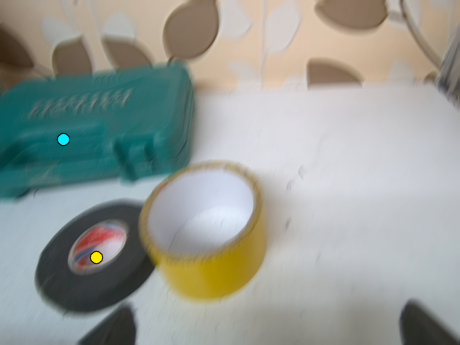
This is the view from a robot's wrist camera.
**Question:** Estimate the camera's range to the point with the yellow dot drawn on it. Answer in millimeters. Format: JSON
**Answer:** {"answer_mm": 211}

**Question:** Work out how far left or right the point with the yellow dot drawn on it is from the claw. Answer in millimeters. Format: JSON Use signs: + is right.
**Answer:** {"right_mm": -135}

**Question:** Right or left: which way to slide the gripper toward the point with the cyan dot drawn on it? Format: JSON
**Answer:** {"answer": "left"}

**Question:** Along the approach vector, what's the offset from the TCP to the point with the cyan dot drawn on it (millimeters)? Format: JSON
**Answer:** {"answer_mm": 208}

